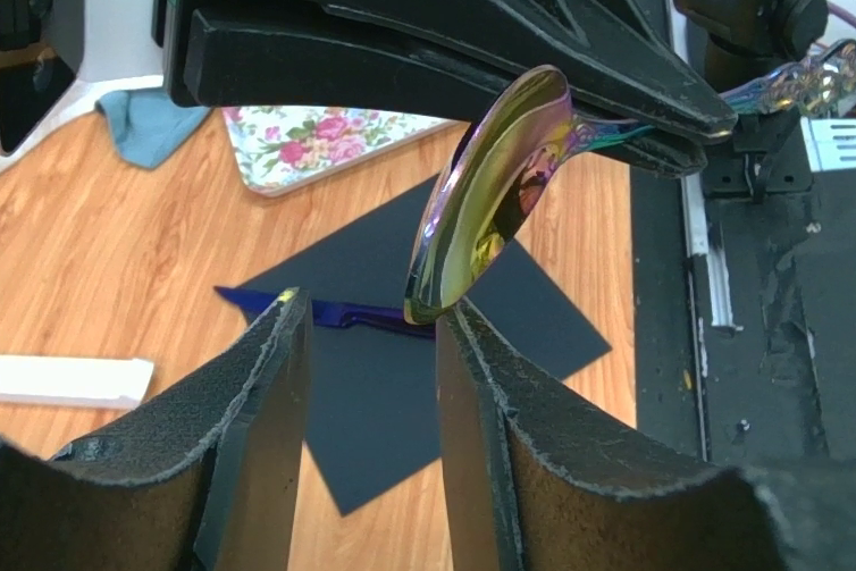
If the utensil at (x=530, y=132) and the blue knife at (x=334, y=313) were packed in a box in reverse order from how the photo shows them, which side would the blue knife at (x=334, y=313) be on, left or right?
right
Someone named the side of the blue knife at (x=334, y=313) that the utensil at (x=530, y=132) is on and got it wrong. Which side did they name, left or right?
left
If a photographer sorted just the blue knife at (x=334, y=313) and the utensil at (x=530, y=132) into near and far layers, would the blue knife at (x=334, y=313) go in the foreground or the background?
the background
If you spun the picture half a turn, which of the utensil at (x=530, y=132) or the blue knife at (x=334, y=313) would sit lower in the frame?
the utensil
